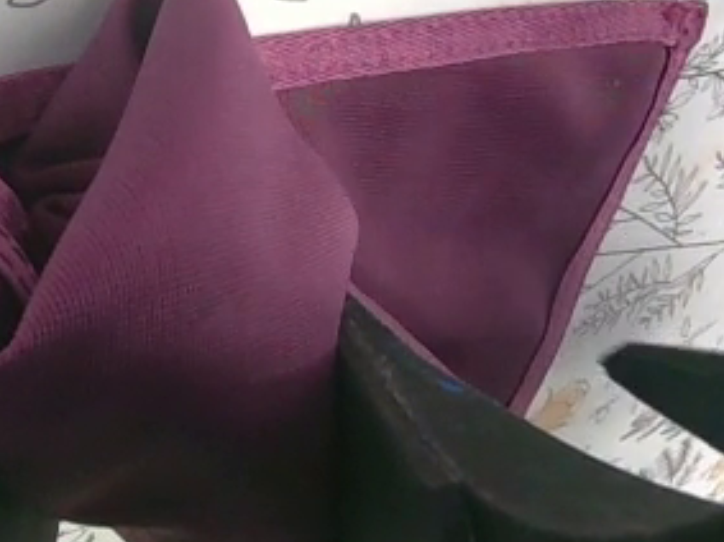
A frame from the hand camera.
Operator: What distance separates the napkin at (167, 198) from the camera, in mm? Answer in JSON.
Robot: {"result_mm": 106}
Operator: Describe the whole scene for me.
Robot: A plum-purple cloth with a stitched border is bunched and folded on the left, with a flatter corner spread out to the upper right. It lies on a white surface printed with sketchy leaf and branch drawings. Dark gripper fingers come in from the bottom and right, one of them up against the cloth.
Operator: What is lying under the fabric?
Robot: a white surface with a plant print
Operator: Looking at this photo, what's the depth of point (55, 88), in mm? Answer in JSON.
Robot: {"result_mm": 123}
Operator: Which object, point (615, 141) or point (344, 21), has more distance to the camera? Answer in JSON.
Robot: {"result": "point (615, 141)"}
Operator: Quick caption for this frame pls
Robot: A close-up of a dark gripper at a folded purple cloth on a white, botanical-patterned surface.
